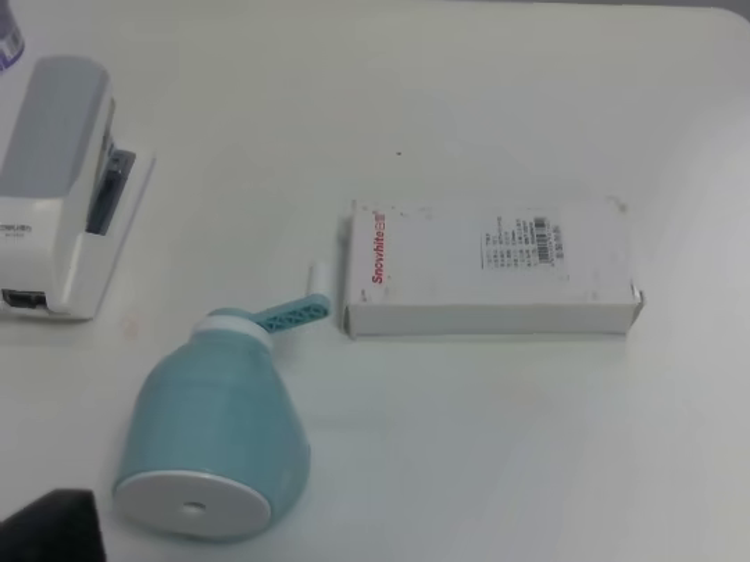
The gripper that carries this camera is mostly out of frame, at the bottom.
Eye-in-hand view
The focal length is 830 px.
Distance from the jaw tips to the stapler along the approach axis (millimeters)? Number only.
320
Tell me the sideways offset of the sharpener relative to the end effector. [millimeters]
left 89
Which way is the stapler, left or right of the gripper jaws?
left
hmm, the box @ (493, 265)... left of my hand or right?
right
